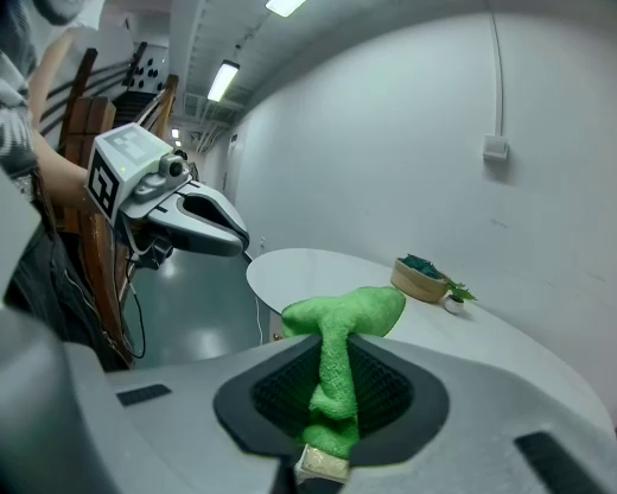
**Question:** How far back is the surface at x=320, y=293 relative to the surface at x=405, y=327, as seen by the camera? No need to be exact.
**Answer:** ~11 cm

**Question:** How much distance separates the camera from the surface at x=262, y=363? No need to be exact.
**Answer:** ~7 cm

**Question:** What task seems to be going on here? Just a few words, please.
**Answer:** Handling a cloth with grippers

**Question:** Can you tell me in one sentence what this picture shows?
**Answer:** A gripper holds a bunched green cloth near a white table with a basket and a small potted plant on it, while a person at the left holds another gripper with black-and-white markers.

**Question:** Depth estimate for the bunched green microfibre cloth near x=356, y=310, please. No need to be exact.
**Answer:** ~11 cm

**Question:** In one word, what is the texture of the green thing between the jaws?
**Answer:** Fuzzy

**Question:** What is the depth value of the surface at x=170, y=290? No need to be exact.
**Answer:** ~146 cm

